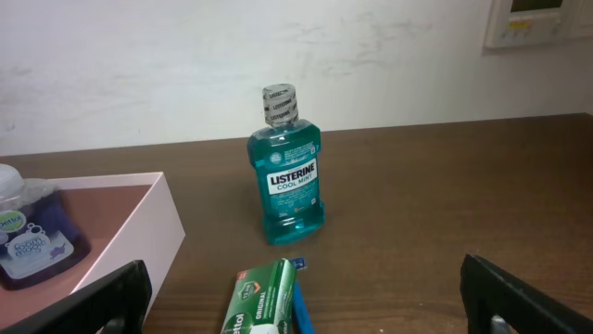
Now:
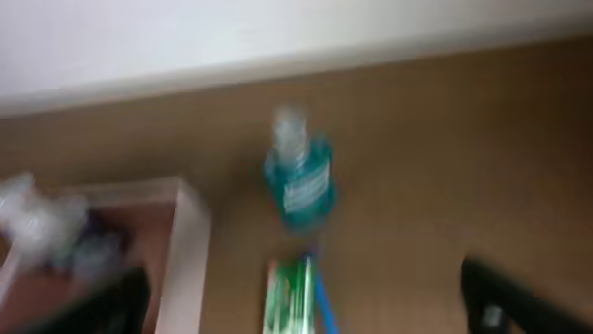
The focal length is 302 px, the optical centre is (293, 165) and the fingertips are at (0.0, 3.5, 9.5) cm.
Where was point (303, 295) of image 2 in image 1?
[276, 295]
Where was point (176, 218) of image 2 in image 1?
[147, 194]
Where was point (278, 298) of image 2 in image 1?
[244, 297]
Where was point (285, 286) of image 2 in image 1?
[255, 288]
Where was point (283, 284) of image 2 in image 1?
[253, 287]
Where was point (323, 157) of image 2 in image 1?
[312, 137]
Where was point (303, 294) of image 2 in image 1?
[276, 294]
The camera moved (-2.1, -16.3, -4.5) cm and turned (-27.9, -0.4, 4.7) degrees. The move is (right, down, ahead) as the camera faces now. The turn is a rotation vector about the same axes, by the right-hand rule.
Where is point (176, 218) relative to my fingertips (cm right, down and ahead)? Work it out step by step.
Match in image 1: (147, 194)
Lens distortion: small
Corrected for the turn = (147, 194) rotated by (27.9, 0.4, -4.7) degrees = (137, 54)
Shift in y = 54 - 218 = -164 px
Pixels from centre = 54 - 165 = -111 px
Depth = (focal length × move down - pixels from centre × move ahead) / shift = (302 × (-16.3) - (-111) × (-4.5)) / (-164) = (-4922.6 - 499.5) / (-164) = -5422.1 / (-164) = 33.1 cm
Right of the camera = (x - centre x) × depth / focal length = (176 - 293) × 33.1 / 302 = -12.8 cm
Down from the camera = (y - centre y) × depth / focal length = (218 - 165) × 33.1 / 302 = 5.8 cm
From the fingertips = (right, down, depth) - fingertips = (-12.8, 5.8, 33.1) - (0.0, 3.5, 9.5) = (-12.8, 2.3, 23.6) cm
Between the fingers? no
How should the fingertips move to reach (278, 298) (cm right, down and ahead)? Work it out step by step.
Match in image 1: (244, 297)
Lens distortion: small
Corrected for the turn = (244, 297) rotated by (27.9, 0.4, -4.7) degrees = (254, 146)
Shift in y = 146 - 298 = -152 px
Pixels from centre = 146 - 165 = -19 px
Depth = (focal length × move down - pixels from centre × move ahead) / shift = (302 × (-16.3) - (-19) × (-4.5)) / (-152) = (-4922.6 - 85.5) / (-152) = -5008.1 / (-152) = 32.9 cm
Right of the camera = (x - centre x) × depth / focal length = (278 - 293) × 32.9 / 302 = -1.6 cm
Down from the camera = (y - centre y) × depth / focal length = (298 - 165) × 32.9 / 302 = 14.5 cm
From the fingertips = (right, down, depth) - fingertips = (-1.6, 14.5, 32.9) - (0.0, 3.5, 9.5) = (-1.6, 11.0, 23.4) cm
Between the fingers? no
